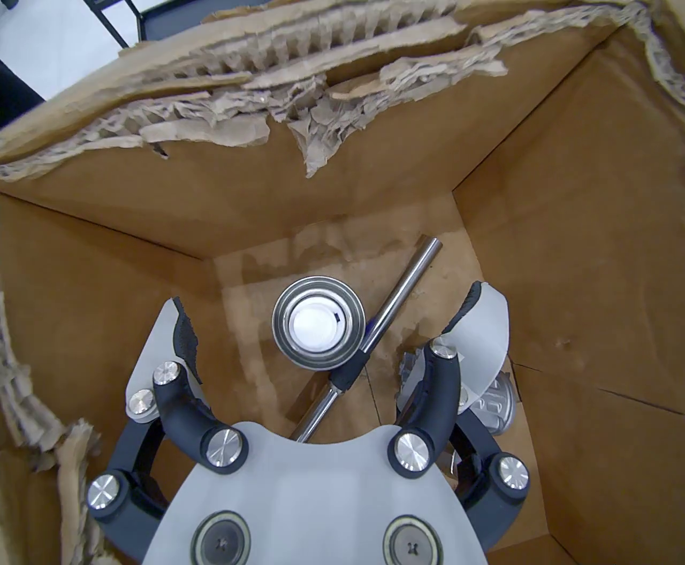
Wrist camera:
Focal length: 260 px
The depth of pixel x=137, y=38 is 1027 mm.
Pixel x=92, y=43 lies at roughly 1145 mm from the camera.
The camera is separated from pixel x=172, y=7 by 985 mm.
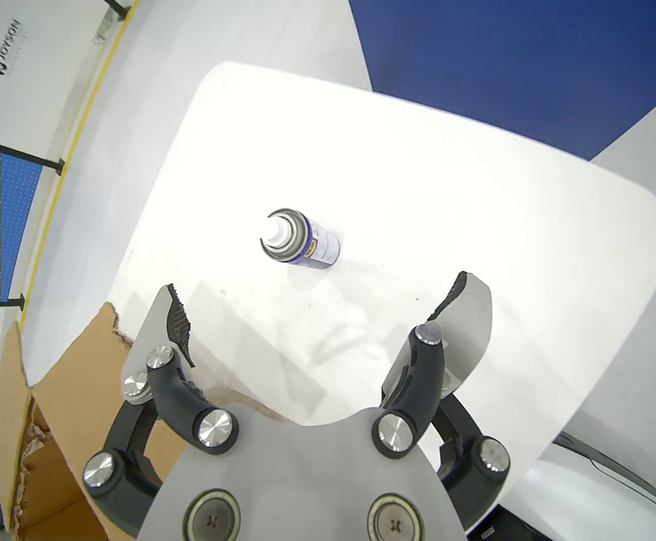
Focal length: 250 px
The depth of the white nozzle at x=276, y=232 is 187 mm.
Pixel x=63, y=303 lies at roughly 1764 mm from the camera.
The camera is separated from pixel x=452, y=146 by 241 mm.
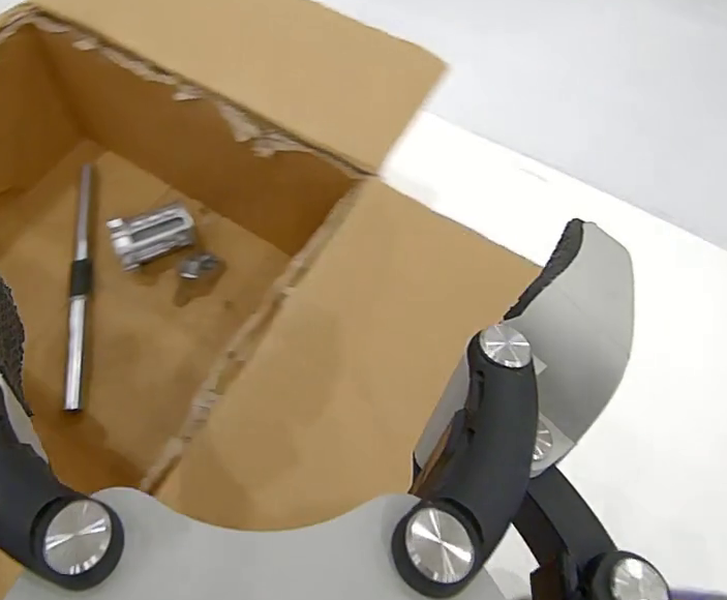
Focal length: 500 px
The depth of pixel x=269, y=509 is 238 mm.
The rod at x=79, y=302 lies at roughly 370 mm from the camera.
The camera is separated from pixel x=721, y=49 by 1687 mm.
